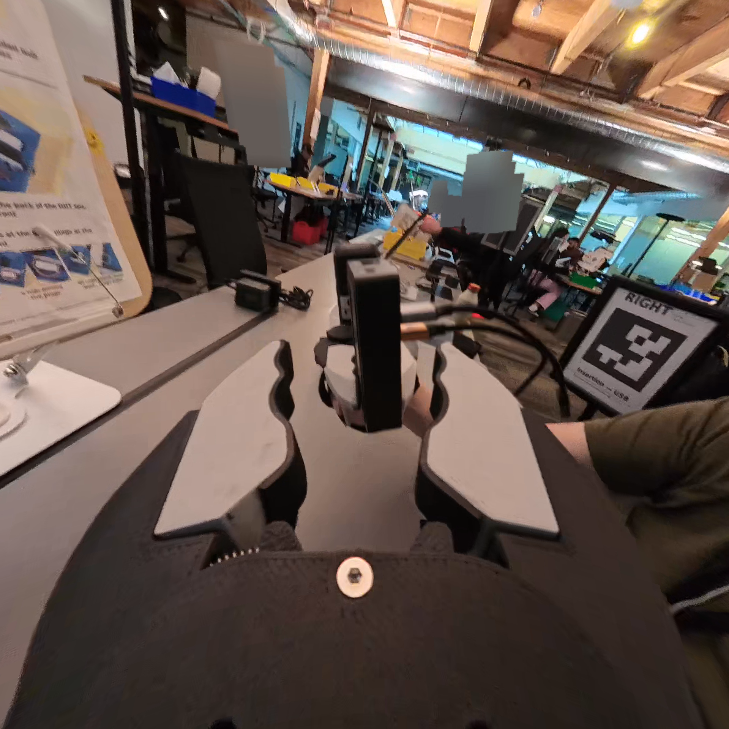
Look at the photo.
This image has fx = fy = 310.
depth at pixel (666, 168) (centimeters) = 473.5
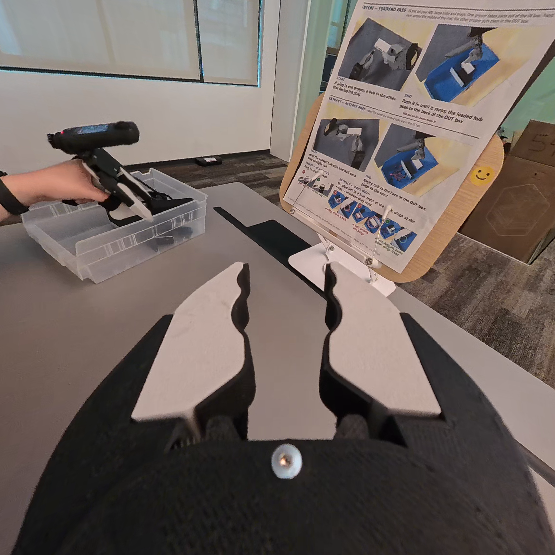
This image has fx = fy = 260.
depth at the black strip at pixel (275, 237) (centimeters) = 70.5
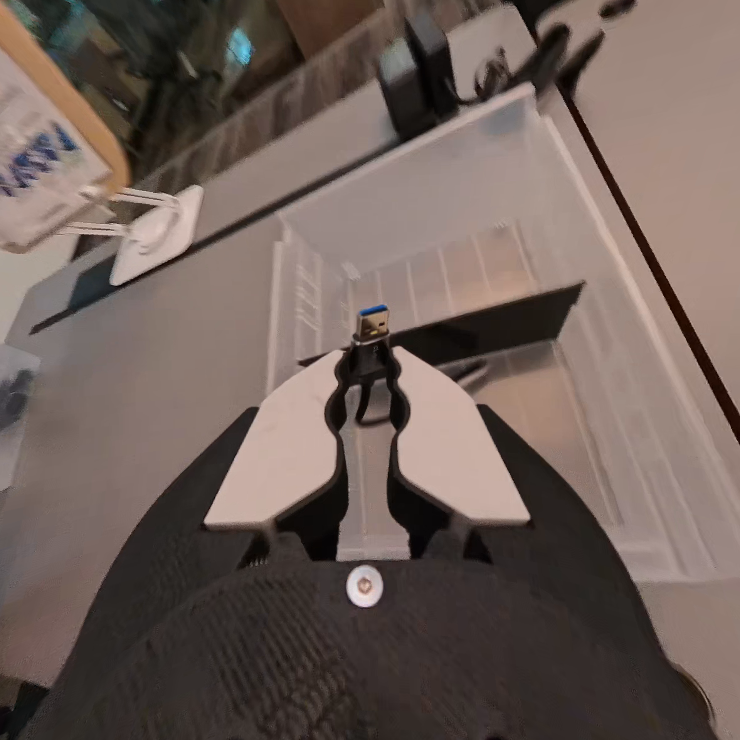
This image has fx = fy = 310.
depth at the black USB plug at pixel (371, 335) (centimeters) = 14.3
